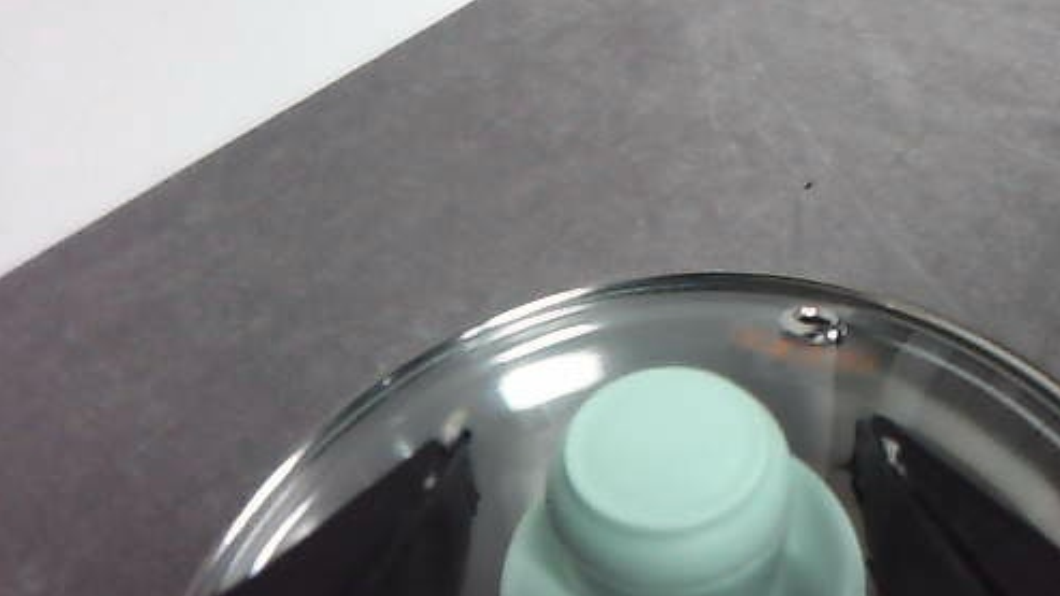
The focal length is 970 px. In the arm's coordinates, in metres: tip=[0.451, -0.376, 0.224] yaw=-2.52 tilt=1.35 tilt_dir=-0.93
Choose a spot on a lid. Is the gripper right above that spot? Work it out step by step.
Lid: pixel (828, 356)
Where the gripper would land: (673, 454)
Offset right in the picture ≈ 0.028 m
Offset up in the picture ≈ 0.061 m
Picture right, in the arm's axes = (cos(yaw), sin(yaw)) = (cos(-2.52), sin(-2.52)) = (-0.813, -0.582)
Picture up, in the arm's axes = (-sin(yaw), cos(yaw)) = (0.582, -0.813)
Move = offset right × picture right + offset up × picture up = 0.028 × (-0.813, -0.582) + 0.061 × (0.582, -0.813) = (0.013, -0.066) m
New position = tip + move = (0.451, -0.376) + (0.013, -0.066) = (0.464, -0.442) m
Length of the move = √(0.013² + (-0.066)²) = 0.067 m
Lined up (within 0.02 m)? 0.067 ≥ 0.02, so no
